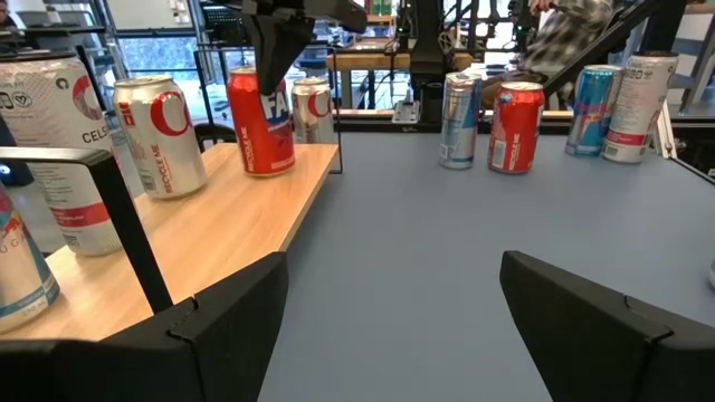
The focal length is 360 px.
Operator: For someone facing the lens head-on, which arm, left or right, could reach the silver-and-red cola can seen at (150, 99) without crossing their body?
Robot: Right.
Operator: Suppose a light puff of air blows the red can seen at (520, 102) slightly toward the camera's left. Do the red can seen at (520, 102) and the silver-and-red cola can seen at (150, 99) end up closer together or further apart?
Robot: Closer together.
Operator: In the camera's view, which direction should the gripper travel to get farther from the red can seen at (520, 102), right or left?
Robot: Left.
